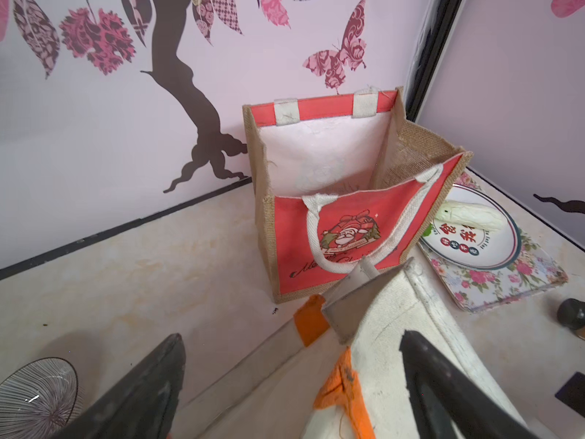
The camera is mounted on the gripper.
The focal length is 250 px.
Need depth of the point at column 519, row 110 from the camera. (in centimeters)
55.3 centimeters
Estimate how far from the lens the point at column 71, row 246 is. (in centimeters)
50.6 centimeters
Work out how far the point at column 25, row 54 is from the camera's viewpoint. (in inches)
12.7 inches
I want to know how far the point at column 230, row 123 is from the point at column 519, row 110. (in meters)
0.653 meters
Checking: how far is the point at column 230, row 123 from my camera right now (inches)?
21.1 inches
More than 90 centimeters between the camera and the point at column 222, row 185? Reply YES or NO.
NO
